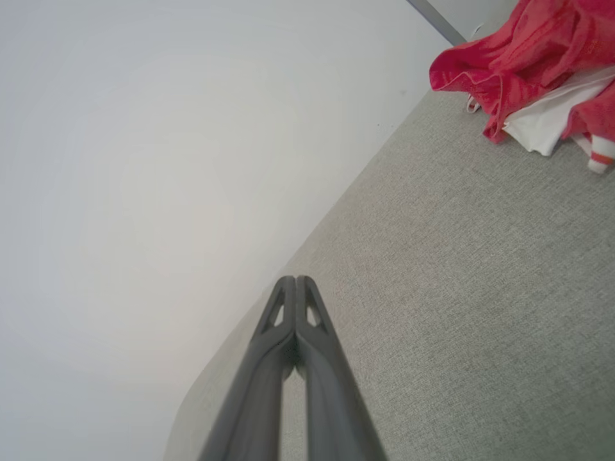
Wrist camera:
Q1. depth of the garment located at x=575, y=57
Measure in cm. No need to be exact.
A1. Maybe 16 cm.

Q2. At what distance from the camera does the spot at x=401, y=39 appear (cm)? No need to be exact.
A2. 53 cm from the camera.

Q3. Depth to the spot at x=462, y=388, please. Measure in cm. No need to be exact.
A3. About 17 cm from the camera.

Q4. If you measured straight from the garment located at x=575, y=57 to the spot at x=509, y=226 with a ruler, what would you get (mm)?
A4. Just about 93 mm.

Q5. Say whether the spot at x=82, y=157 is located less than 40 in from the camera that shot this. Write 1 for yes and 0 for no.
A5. 1

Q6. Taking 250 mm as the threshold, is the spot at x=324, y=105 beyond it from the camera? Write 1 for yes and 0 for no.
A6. 1

